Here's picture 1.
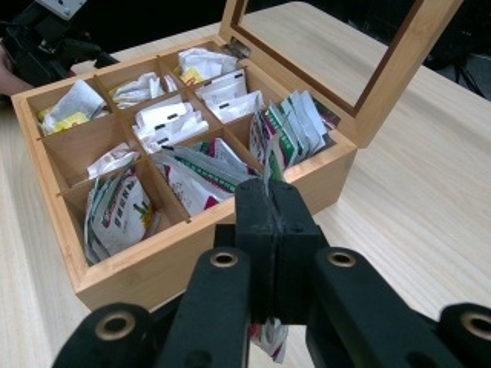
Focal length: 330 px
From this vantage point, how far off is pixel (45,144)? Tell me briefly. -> Close to 27.6 cm.
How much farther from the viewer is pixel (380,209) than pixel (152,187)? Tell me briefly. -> Roughly 4.7 cm farther from the camera.
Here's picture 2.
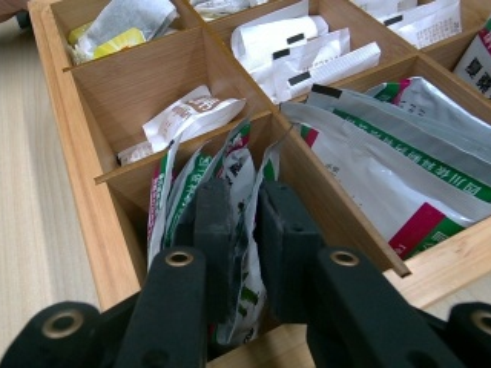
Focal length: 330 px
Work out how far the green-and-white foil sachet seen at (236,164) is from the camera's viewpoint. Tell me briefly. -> About 12.7 cm from the camera.
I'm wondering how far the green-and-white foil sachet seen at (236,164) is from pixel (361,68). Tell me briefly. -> It comes to 7.2 cm.
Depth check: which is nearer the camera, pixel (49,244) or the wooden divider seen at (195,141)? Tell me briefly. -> The nearer one is the wooden divider seen at (195,141).
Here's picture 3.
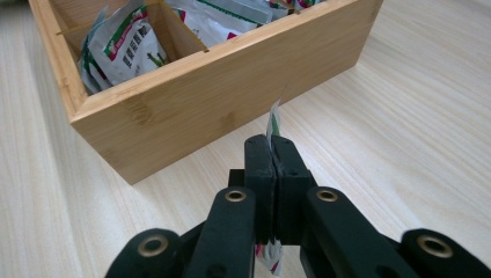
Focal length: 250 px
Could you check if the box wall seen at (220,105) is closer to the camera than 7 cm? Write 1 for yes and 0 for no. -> 0
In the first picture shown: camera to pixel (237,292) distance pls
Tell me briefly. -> Maybe 6.1 cm.
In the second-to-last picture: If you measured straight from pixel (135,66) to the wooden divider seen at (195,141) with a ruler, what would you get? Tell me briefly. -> Approximately 7.0 cm.
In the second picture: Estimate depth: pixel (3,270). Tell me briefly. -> The camera is 16.9 cm from pixel (3,270).
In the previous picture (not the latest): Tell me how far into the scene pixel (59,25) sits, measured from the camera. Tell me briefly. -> Close to 17.8 cm.
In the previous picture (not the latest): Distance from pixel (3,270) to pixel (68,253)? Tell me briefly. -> approx 3.6 cm
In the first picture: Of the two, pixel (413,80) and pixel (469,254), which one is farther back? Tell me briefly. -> Probably pixel (413,80).
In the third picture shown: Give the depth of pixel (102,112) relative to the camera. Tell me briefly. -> Roughly 12.5 cm.
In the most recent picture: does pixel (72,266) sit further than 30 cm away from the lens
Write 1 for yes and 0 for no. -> 0
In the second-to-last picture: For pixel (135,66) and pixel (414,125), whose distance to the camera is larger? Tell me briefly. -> Pixel (135,66) is the more distant one.
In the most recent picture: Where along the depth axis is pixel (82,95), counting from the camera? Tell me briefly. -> Roughly 12.9 cm from the viewpoint.
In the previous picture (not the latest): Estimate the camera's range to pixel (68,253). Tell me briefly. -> That's 17.5 cm.
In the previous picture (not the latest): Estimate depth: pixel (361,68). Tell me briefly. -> I'd estimate 14.9 cm.
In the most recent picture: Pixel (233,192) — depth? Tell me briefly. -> Roughly 7.3 cm.
